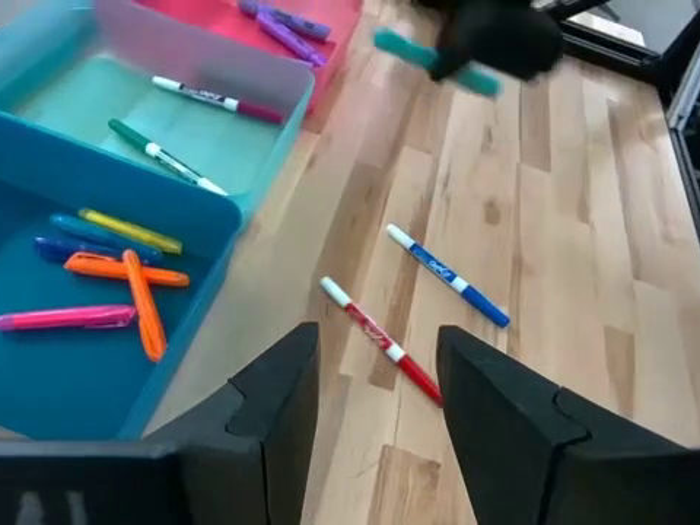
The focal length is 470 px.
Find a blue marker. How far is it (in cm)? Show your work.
Pixel: (460, 285)
Endpoints: (386, 227), (508, 324)
Apparent size = √((508 − 386)² + (324 − 227)²) = 156 px
Physical size ≈ 13.8 cm
Depth = focal length × physical size ÷ apparent size = 470 × 13.8 ÷ 156 = 41.6 cm
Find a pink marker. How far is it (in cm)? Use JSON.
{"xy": [110, 315], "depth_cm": 32.9}
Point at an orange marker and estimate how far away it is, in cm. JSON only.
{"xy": [148, 318], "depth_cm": 33.4}
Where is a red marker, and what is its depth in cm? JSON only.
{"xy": [378, 336], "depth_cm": 37.8}
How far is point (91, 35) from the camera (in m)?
0.481
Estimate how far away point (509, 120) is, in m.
0.595
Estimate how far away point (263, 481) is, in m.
0.057
